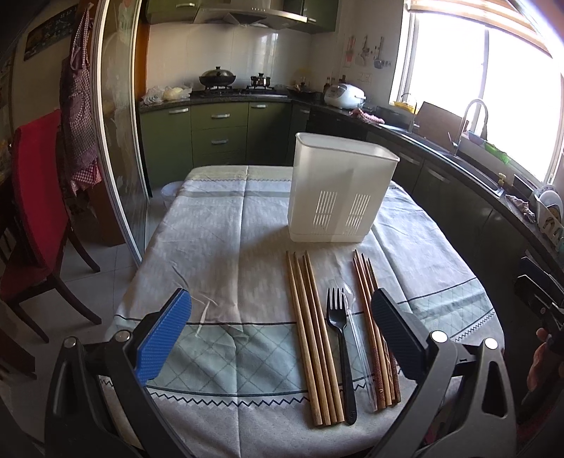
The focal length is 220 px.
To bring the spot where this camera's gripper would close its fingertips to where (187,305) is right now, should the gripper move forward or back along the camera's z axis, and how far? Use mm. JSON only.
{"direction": "back", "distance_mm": 27}

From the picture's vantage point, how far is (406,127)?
1.276 meters

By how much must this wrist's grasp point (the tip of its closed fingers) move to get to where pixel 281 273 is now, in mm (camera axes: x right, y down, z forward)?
(2, 23, 160)

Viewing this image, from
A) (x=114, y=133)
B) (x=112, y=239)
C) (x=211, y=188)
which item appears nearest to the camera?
(x=211, y=188)

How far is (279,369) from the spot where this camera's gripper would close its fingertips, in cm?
12.1

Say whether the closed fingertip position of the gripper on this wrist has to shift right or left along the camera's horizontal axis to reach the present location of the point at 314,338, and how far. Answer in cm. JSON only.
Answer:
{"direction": "right", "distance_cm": 3.8}

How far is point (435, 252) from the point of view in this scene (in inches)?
14.04

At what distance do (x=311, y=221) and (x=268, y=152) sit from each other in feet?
5.697

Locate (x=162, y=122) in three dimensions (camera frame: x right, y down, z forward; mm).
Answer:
(-876, -811, 1295)

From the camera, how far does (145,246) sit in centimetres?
115.3

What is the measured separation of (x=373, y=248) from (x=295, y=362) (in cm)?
23.5

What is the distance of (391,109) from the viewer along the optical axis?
1.394 meters

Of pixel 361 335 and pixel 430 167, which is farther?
pixel 430 167

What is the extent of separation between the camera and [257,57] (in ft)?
5.515

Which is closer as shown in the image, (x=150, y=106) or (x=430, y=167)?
(x=430, y=167)

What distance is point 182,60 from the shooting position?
4.575ft

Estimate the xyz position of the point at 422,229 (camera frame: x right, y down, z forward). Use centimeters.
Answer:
(32.2, -0.3, 41.6)

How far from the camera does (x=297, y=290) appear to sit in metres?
0.270

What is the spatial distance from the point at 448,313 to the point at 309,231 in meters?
0.268

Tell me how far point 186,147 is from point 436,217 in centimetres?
174.5

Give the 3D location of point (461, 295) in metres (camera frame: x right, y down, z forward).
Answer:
(0.325, 0.116, 0.273)

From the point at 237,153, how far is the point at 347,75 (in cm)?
131.1

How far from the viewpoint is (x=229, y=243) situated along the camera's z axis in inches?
12.70

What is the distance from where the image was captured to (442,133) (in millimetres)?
1007

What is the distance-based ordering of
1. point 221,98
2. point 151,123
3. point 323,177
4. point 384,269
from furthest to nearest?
point 221,98
point 151,123
point 384,269
point 323,177

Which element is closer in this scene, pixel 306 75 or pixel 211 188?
pixel 211 188

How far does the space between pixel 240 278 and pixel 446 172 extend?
0.959m
